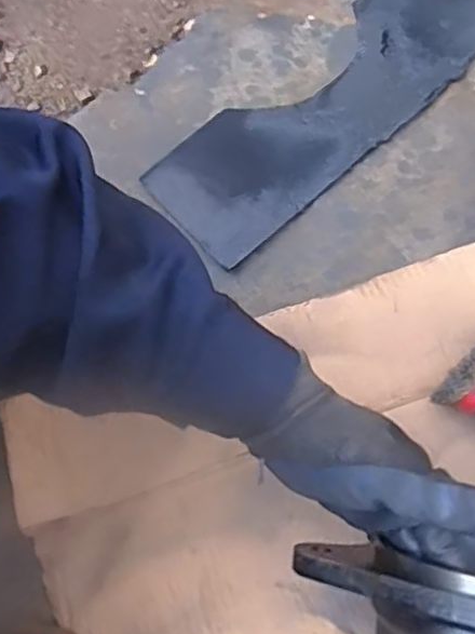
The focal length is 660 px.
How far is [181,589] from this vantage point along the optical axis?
546mm

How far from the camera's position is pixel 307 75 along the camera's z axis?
0.665 meters

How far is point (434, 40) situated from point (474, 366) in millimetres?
366

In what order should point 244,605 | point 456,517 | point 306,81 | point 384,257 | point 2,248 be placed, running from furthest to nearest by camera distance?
point 306,81 → point 384,257 → point 244,605 → point 456,517 → point 2,248

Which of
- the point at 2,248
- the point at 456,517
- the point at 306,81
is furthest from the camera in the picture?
the point at 306,81

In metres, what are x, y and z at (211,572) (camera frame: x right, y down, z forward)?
(-0.018, 0.201, 0.546)

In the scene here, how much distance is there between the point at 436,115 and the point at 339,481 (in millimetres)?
428

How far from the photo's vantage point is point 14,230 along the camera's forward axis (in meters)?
0.292

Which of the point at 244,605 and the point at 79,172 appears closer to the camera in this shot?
the point at 79,172

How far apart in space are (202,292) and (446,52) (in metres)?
0.457

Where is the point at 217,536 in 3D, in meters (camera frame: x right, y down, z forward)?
(-0.014, 0.174, 0.550)

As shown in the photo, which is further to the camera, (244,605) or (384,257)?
(384,257)

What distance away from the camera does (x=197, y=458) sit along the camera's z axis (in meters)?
0.566

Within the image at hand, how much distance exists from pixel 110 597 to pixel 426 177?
0.454 m

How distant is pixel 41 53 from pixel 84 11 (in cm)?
7.5

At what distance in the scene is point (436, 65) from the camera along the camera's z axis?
0.635m

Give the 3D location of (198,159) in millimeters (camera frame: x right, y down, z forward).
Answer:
(-38, -157, 648)

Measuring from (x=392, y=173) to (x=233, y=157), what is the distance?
157 mm

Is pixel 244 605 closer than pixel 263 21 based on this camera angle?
Yes

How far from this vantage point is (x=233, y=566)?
0.545 metres

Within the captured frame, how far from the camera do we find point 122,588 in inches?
21.58

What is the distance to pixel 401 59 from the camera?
64.5 cm

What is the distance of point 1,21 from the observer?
781 mm
